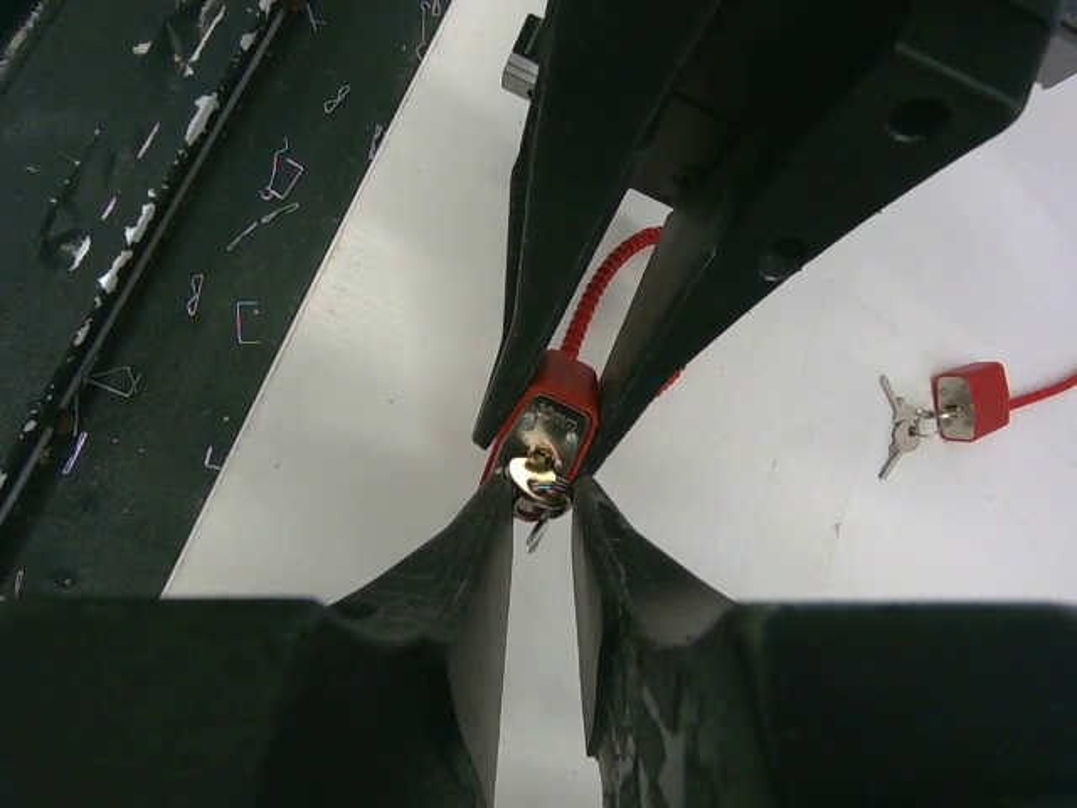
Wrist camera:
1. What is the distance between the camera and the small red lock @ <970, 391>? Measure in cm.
Approx. 30.5cm
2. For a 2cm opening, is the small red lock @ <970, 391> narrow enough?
No
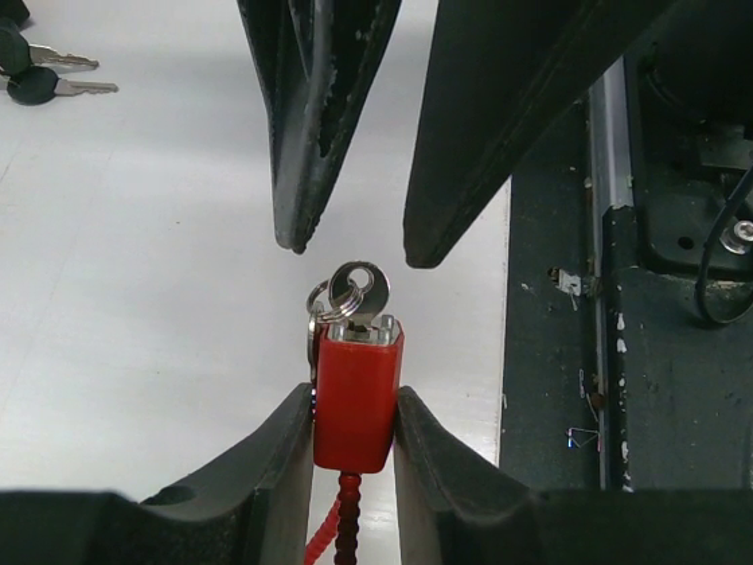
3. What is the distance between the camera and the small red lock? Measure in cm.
Approx. 11.2cm
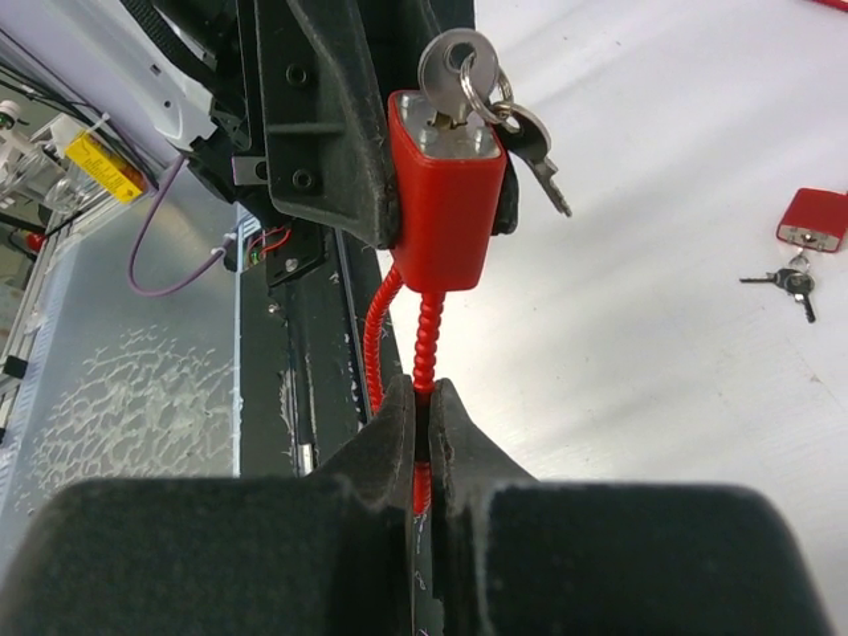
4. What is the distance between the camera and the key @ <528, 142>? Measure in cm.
Approx. 9.9cm
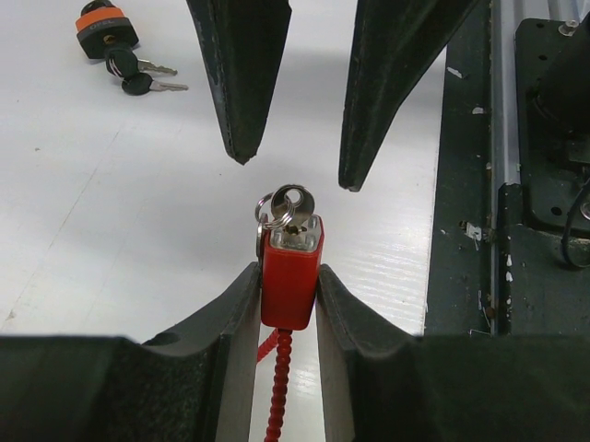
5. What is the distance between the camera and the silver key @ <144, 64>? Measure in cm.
Approx. 29.7cm
